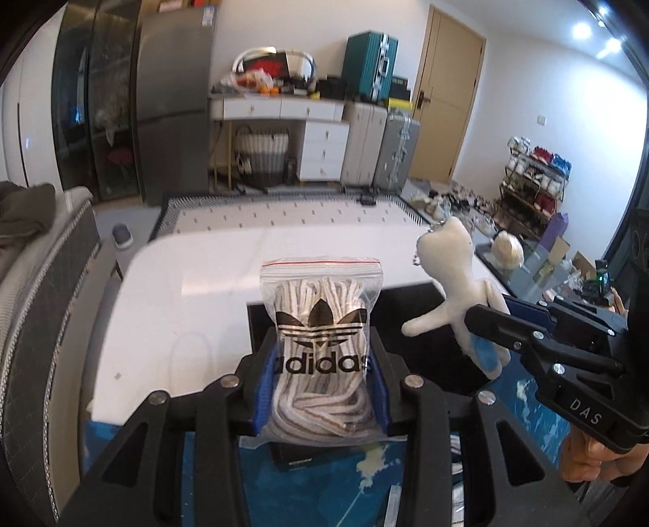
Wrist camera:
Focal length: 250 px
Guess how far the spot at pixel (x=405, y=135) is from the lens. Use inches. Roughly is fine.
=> 68
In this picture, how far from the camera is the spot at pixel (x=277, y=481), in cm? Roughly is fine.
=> 13
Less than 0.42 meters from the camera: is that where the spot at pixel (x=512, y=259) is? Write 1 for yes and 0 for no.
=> 0
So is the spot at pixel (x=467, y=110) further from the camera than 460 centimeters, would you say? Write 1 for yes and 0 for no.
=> 0
